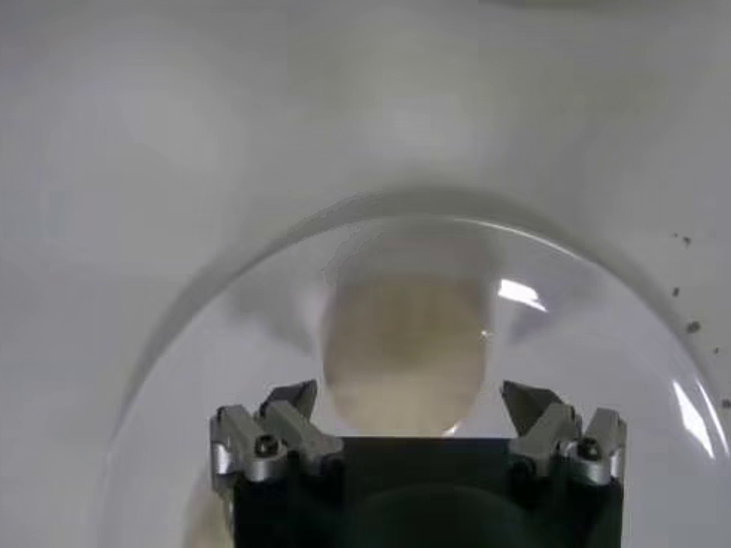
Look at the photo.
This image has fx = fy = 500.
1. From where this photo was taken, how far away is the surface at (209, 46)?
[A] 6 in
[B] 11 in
B
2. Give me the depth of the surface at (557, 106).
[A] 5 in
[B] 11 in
B
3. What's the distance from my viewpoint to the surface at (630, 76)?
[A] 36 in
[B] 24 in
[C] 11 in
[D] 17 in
C
